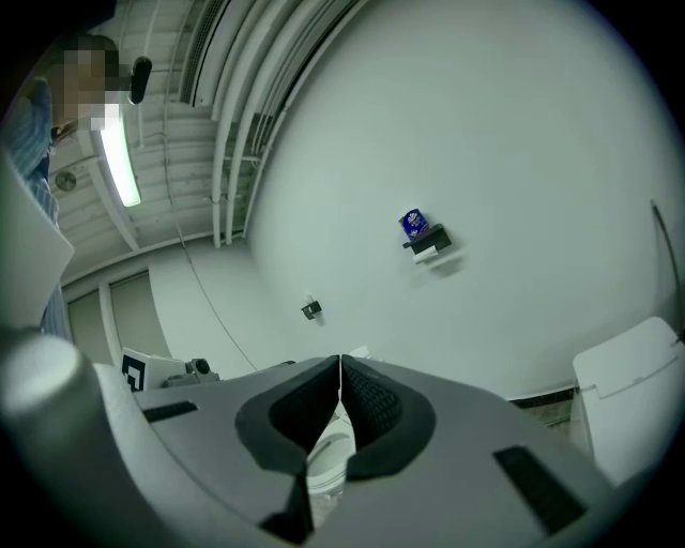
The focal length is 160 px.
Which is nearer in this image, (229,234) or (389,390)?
(389,390)

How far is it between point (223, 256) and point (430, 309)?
2688mm

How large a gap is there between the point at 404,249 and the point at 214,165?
1691mm

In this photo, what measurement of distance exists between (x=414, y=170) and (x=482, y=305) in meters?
0.657

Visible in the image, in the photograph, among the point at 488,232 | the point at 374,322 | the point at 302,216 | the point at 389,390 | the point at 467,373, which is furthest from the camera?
the point at 302,216

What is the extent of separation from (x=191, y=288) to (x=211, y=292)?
0.299 meters

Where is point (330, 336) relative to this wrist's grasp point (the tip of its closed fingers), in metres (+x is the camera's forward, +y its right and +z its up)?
(1.361, -0.105, -0.519)

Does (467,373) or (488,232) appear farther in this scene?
(467,373)

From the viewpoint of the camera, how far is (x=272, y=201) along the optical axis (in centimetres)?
149.7

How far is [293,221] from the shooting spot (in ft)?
4.348

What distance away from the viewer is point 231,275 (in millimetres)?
2122

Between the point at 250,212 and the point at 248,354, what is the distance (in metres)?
1.941

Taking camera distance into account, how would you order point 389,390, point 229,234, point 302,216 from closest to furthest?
point 389,390 < point 302,216 < point 229,234

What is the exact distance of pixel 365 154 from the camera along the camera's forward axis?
0.726 m

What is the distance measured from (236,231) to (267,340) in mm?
1680

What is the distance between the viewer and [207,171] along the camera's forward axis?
1288mm

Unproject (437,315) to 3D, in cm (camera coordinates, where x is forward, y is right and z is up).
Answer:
(72.5, 47.3, -19.5)

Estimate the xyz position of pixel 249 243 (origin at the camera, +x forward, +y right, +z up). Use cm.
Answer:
(232.1, -145.0, 51.2)

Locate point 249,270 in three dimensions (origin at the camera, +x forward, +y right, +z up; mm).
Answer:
(2313, -1430, 89)

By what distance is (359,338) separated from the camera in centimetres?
119.2

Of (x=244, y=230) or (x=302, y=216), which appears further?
(x=244, y=230)

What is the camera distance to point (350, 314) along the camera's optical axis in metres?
1.175

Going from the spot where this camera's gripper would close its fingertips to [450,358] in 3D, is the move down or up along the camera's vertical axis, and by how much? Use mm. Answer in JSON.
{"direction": "down", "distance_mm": 389}

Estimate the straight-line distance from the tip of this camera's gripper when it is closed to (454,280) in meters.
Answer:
0.727

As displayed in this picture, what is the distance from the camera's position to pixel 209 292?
6.091 feet

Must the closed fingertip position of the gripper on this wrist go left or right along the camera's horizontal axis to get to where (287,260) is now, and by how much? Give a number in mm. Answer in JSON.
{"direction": "left", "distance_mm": 553}

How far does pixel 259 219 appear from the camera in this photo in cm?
183.0
